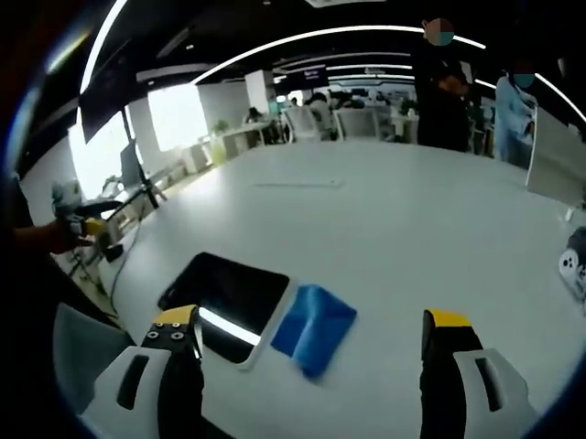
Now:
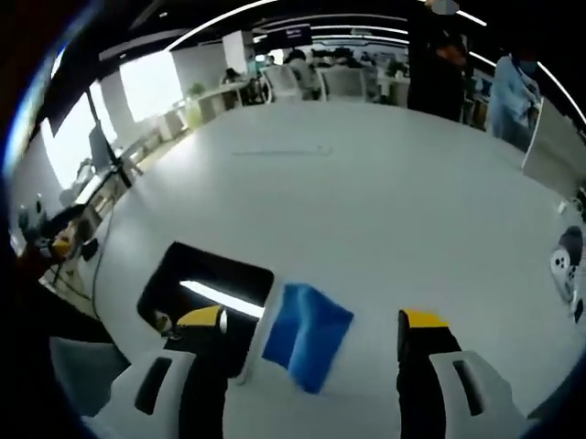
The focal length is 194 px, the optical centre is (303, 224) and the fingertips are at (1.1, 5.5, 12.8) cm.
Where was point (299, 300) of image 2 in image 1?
[308, 298]
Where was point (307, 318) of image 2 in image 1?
[314, 310]
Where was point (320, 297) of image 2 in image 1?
[327, 296]
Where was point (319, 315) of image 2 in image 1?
[324, 309]
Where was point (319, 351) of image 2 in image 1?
[322, 339]
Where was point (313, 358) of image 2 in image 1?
[317, 344]
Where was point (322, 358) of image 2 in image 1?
[326, 347]
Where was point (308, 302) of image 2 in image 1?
[316, 297]
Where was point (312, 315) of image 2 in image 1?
[319, 308]
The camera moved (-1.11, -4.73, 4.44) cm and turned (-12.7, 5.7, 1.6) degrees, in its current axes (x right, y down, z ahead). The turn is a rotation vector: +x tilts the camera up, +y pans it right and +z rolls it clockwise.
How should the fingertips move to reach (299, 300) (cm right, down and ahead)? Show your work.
Match in image 1: (308, 298)
Lens distortion: small
Without the rotation = (308, 298) rotated by (12.7, -5.7, -1.6) degrees = (290, 252)
Shift in y = 252 - 300 = -48 px
Pixels from centre = 252 - 224 = 28 px
Depth = (focal length · move down - pixels from centre · move ahead) / shift = (194 · (-4.73) - 28 · 4.44) / (-48) = (-917.62 - 124.32) / (-48) = -1041.94 / (-48) = 21.7 cm
Right of the camera ≈ -0.4 cm
Down from the camera ≈ 9.1 cm
From the fingertips = (right, down, depth) - fingertips = (-0.4, 9.1, 21.7) - (1.1, 5.5, 12.8) = (-1.5, 3.6, 8.9) cm
If I closed now, would that point be between the fingertips? no
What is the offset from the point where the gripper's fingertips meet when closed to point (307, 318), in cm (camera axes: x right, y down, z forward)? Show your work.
Match in image 1: (314, 310)
Lens distortion: small
Without the rotation = (314, 310) rotated by (12.7, -5.7, -1.6) degrees = (296, 262)
Shift in y = 262 - 318 = -56 px
Pixels from centre = 262 - 224 = 38 px
Depth = (focal length · move down - pixels from centre · move ahead) / shift = (194 · (-4.73) - 38 · 4.44) / (-56) = (-917.62 - 168.72) / (-56) = -1086.34 / (-56) = 19.4 cm
Right of the camera ≈ 0.4 cm
Down from the camera ≈ 10.3 cm
From the fingertips = (right, down, depth) - fingertips = (0.4, 10.3, 19.4) - (1.1, 5.5, 12.8) = (-0.7, 4.8, 6.6) cm
If I closed now, would that point be between the fingertips? no
